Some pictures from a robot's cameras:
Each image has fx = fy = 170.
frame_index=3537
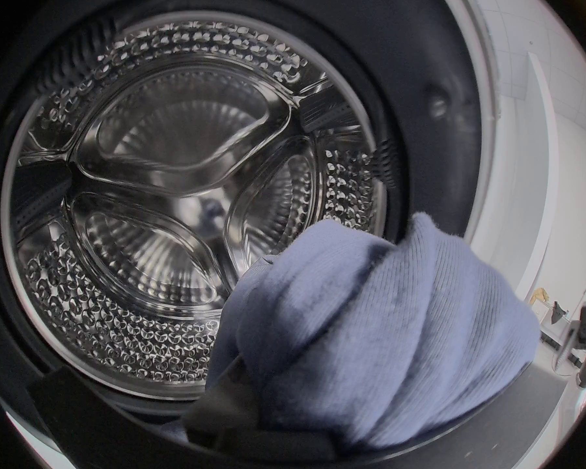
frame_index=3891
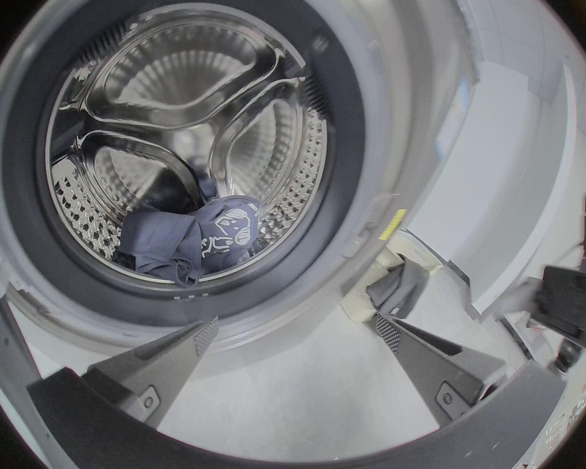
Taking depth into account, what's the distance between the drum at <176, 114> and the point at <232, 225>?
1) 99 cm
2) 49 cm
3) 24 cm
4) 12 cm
3
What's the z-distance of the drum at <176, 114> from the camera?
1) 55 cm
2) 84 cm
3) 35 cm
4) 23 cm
4
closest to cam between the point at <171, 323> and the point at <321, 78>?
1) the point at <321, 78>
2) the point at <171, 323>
1
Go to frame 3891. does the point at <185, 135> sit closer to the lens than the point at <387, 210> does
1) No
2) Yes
1
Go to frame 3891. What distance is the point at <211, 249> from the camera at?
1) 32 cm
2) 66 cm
1
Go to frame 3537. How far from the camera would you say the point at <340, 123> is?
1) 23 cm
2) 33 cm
1
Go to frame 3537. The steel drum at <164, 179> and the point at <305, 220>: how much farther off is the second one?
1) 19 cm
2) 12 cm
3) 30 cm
1
